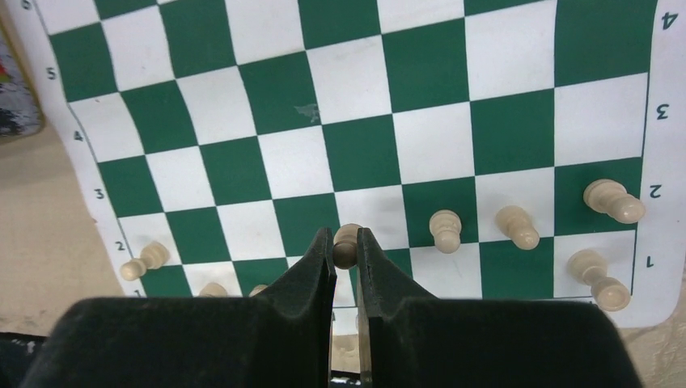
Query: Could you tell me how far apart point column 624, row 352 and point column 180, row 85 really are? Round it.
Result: Approximately 21 centimetres
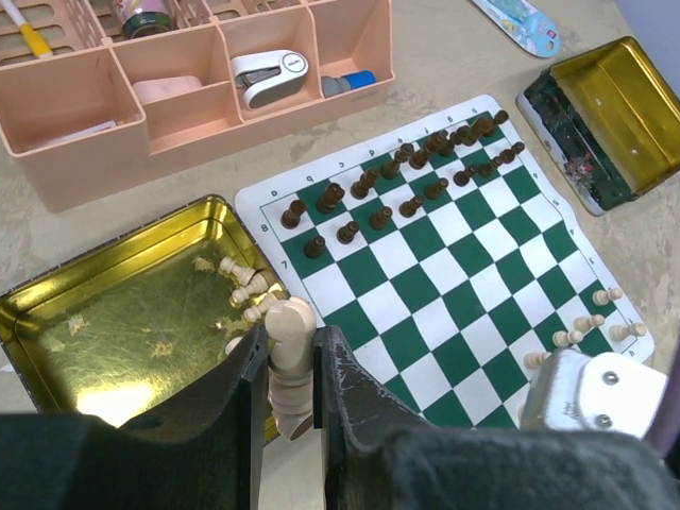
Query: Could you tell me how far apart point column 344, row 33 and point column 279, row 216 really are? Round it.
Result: Approximately 19 centimetres
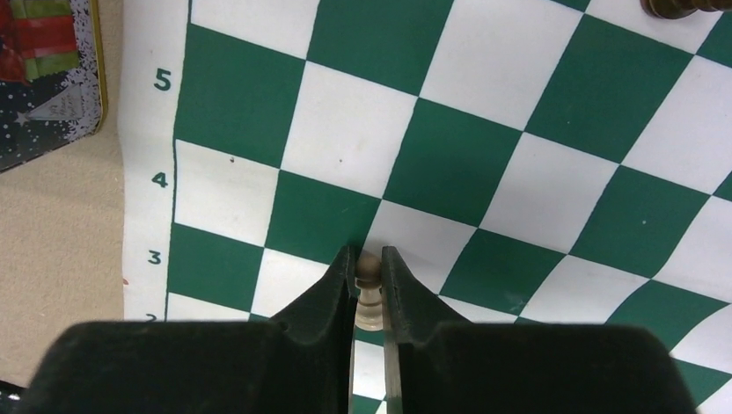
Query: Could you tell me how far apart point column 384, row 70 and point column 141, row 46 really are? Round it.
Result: Approximately 8 centimetres
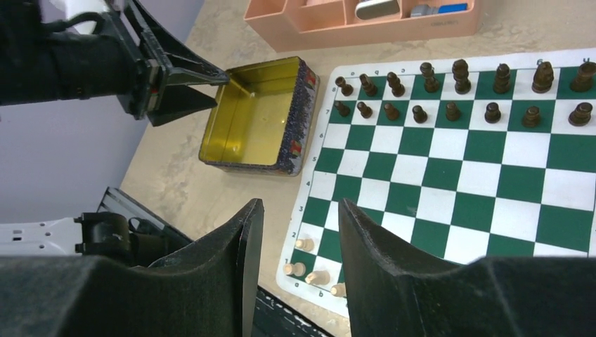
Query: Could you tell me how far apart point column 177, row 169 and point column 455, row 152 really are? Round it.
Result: Approximately 50 centimetres
